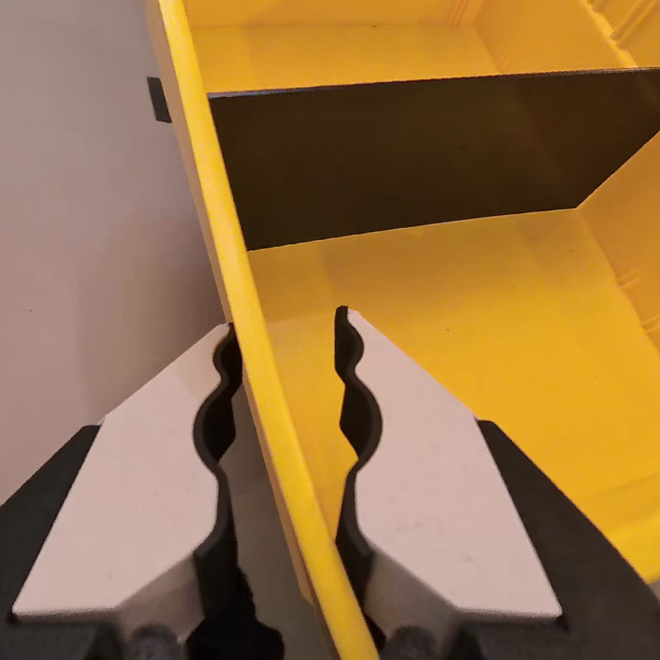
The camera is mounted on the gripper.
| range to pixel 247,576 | 8 inches |
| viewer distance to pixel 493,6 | 12 inches |
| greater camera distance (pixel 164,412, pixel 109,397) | pixel 109,397 |
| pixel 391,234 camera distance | 9 inches |
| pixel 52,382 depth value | 9 inches |
